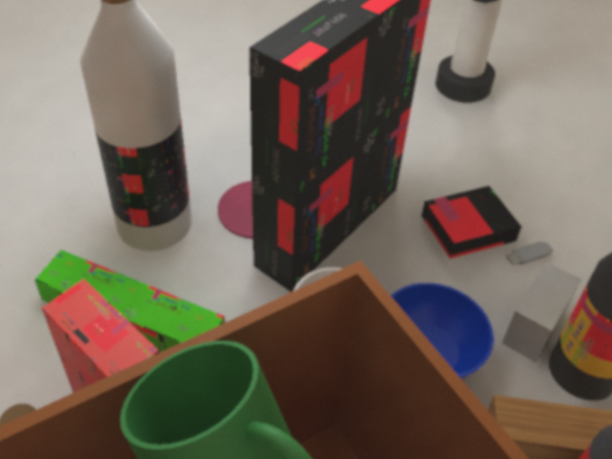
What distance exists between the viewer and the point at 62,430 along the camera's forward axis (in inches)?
16.58

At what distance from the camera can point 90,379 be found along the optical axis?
522 mm

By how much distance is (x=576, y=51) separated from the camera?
1.06 m

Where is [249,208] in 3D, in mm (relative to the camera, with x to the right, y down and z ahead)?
(-67, -25, 817)

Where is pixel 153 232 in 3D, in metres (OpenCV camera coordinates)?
(-0.166, 0.003, 0.751)

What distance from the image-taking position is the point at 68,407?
1.345 feet

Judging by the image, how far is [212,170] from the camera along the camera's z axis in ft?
2.83

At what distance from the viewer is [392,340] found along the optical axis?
0.48m

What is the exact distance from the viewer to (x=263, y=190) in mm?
664

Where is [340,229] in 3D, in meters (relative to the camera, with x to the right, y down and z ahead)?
(0.036, -0.001, 0.768)

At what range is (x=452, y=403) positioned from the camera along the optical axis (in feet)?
1.45

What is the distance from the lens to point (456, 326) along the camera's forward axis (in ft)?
2.35
